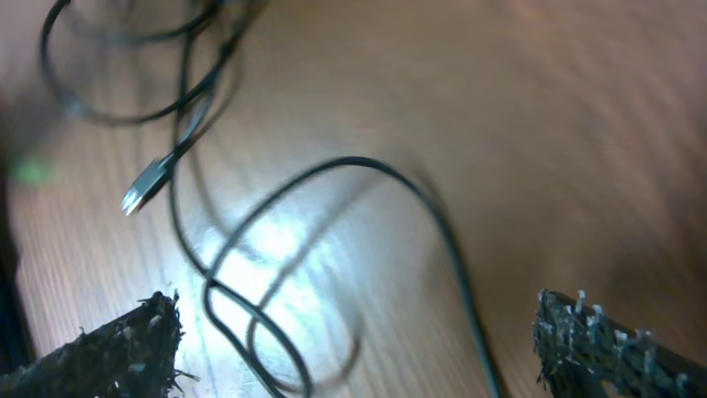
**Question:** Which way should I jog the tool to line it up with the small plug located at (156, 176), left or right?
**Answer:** left

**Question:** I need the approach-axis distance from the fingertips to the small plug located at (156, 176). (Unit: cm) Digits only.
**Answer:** 15.8

